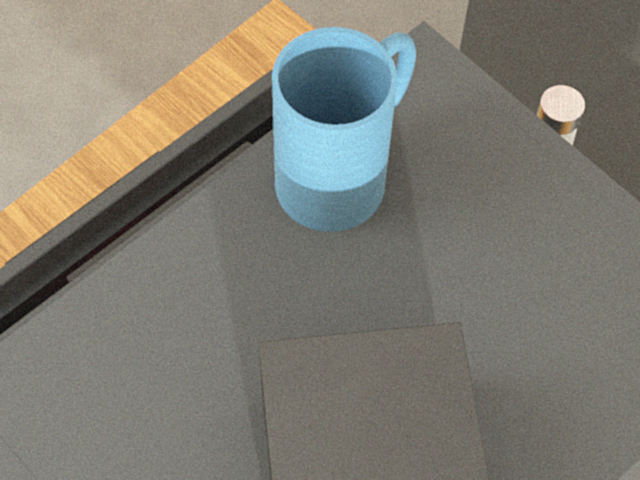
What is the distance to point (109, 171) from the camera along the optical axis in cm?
112.4

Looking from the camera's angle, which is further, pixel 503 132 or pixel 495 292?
pixel 503 132

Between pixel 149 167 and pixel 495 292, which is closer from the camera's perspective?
pixel 495 292

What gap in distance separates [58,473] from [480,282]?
0.840 feet

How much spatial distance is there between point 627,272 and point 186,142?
37.1cm

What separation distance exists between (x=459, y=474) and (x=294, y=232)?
20.0 centimetres

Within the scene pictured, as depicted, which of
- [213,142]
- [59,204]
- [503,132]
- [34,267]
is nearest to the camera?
[503,132]

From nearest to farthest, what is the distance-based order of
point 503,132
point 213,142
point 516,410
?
point 516,410 < point 503,132 < point 213,142

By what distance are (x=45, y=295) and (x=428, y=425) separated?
1.379ft

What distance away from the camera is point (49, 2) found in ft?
6.887

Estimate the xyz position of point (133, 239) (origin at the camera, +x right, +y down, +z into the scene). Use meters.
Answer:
(-0.110, 0.000, 0.762)

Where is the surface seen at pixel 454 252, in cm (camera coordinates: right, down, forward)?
(7.8, 0.7, 74.4)

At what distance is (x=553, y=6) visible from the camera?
4.917 feet

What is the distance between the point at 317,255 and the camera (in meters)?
0.741

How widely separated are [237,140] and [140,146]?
16.7 centimetres

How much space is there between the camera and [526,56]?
1.605 m

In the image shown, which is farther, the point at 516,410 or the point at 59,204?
the point at 59,204

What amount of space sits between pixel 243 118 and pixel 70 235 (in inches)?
6.53

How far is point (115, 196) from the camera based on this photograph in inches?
37.21

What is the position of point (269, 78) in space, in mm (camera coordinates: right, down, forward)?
(-39, -125, 998)

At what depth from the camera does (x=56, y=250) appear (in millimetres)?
931

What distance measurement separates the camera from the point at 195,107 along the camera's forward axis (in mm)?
1157

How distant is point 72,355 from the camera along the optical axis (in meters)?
0.709
